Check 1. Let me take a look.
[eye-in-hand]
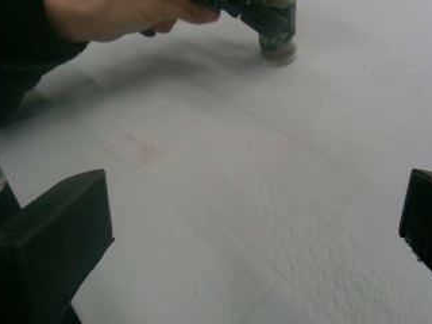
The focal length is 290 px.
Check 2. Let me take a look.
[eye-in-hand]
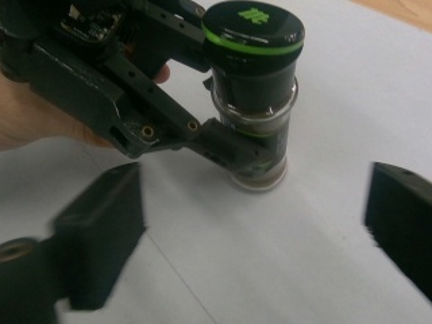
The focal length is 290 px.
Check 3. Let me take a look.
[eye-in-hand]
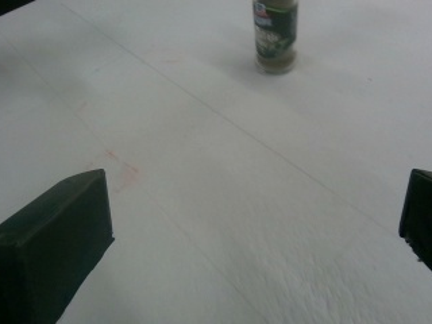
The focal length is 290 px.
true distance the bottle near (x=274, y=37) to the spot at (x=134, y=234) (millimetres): 194
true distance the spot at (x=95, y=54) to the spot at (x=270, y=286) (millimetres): 318
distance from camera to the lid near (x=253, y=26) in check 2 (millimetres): 107
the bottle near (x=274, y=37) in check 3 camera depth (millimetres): 247
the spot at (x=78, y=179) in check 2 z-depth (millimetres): 219
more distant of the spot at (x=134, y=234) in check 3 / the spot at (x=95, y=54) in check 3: spot at (x=95, y=54) in check 3
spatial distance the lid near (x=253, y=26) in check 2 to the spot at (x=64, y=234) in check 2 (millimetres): 91
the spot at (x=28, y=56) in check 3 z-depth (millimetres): 369
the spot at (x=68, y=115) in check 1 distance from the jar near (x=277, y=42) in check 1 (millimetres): 233
